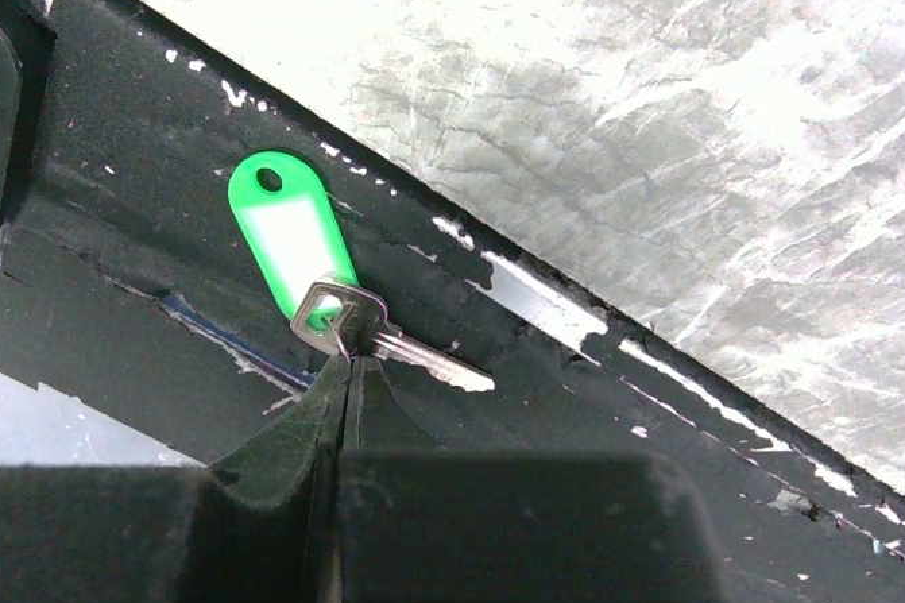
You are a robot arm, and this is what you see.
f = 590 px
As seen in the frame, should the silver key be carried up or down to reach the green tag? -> Up
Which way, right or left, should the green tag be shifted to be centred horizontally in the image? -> Right
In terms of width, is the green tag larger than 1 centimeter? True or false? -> True
